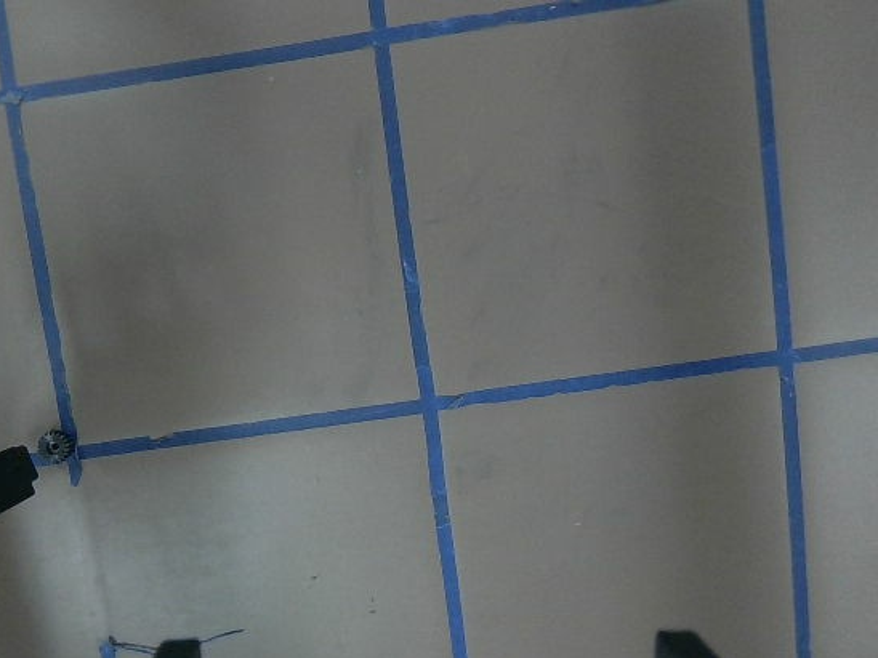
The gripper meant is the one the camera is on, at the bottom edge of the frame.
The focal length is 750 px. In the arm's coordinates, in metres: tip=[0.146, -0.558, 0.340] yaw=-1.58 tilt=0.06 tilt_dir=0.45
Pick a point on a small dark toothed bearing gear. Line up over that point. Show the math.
Small dark toothed bearing gear: pixel (56, 447)
Spot straight below the gripper: (402, 440)
Offset right in the image ≈ -0.235 m
Offset up in the image ≈ 0.002 m
Image right, in the arm's axes = (cos(yaw), sin(yaw)) = (cos(-1.58), sin(-1.58)) = (-0.009, -1.000)
Image up, in the arm's axes = (-sin(yaw), cos(yaw)) = (1.000, -0.009)
Move = offset right × image right + offset up × image up = -0.235 × (-0.009, -1.000) + 0.002 × (1.000, -0.009) = (0.004, 0.235) m
New position = tip + move = (0.146, -0.558) + (0.004, 0.235) = (0.150, -0.323) m
Length of the move = √(0.004² + 0.235²) = 0.235 m
Already lined up (within 0.02 m)? 0.235 ≥ 0.02, so no
